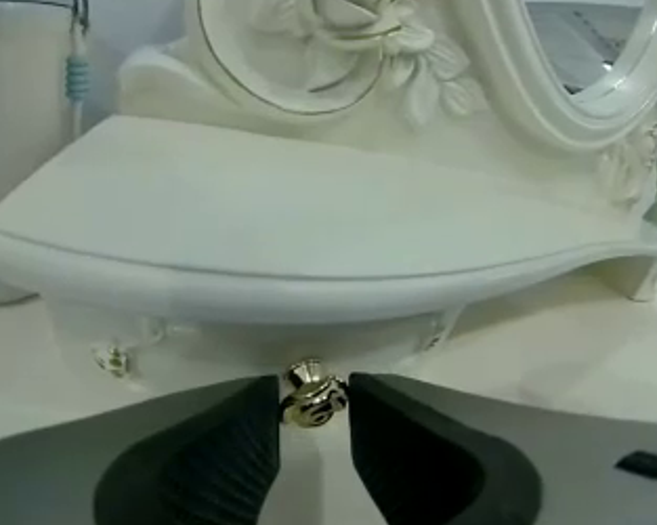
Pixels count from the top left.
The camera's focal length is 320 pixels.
pixel column 506, row 242 or pixel column 200, row 290 farther away: Pixel column 506, row 242.
pixel column 347, row 286 or pixel column 364, row 458 farther away: Pixel column 364, row 458.
pixel column 43, row 196 or pixel column 515, row 379 farther away: Pixel column 515, row 379.
sensor-to-pixel column 141, row 246 distance: 6 centimeters.
line length pixel column 200, row 290 to pixel column 141, row 246: 2 centimeters.
pixel column 43, row 196 ↔ pixel column 506, row 242 distance: 16 centimeters.
